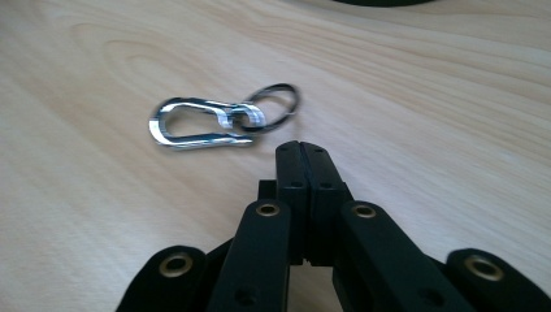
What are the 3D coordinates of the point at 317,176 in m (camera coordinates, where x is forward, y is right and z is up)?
(0.080, 0.012, -0.006)

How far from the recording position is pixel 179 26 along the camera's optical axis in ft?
0.52

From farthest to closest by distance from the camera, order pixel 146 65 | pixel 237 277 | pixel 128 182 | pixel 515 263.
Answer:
pixel 146 65 → pixel 128 182 → pixel 515 263 → pixel 237 277

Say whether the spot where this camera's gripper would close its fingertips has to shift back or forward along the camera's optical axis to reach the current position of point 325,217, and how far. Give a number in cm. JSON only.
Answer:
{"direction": "back", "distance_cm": 3.7}

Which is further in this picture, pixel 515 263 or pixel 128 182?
pixel 128 182

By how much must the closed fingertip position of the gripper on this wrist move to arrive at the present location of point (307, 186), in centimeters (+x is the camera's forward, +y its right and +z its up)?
(-3.5, 0.0, -0.2)

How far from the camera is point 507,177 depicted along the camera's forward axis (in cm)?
10.7

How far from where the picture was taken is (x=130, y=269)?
102 mm

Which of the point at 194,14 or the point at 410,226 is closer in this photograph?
the point at 410,226

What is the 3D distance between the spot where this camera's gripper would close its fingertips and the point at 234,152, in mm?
28

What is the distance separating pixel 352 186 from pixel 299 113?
0.04m

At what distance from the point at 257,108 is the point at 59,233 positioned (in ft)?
0.31

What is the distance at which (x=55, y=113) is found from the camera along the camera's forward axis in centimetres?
13.9

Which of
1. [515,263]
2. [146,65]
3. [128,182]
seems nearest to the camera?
[515,263]

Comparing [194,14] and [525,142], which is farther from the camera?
[194,14]

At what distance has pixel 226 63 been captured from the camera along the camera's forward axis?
144 mm

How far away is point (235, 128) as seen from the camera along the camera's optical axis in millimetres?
125

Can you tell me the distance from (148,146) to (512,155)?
0.15 m

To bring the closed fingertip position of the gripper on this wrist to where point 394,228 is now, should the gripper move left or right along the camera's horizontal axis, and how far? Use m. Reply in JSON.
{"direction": "right", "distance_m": 0.019}

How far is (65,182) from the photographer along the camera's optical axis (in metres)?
0.12

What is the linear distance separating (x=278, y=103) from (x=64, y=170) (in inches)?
3.93

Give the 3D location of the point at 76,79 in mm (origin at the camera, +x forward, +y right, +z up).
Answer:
(148, -105, 40)

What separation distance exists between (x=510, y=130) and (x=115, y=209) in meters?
0.17

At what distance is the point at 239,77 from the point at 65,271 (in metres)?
0.11

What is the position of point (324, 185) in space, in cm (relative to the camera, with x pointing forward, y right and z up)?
(7.7, 1.3, -0.8)

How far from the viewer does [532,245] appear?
96 millimetres

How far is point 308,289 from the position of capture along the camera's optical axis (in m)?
0.09
